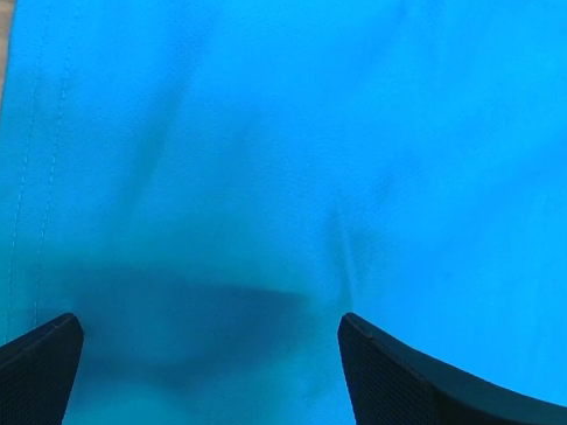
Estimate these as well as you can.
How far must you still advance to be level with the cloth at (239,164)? About 1.7 inches, forward only.
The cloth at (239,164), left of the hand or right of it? Confirmed: right.
